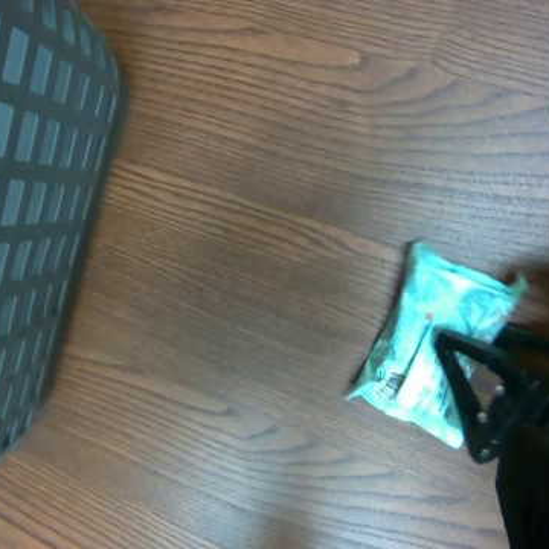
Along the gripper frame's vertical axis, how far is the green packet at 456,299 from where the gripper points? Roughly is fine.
You'd move 92 mm down.
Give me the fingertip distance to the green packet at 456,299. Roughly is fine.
Around 293 mm, I'd say.
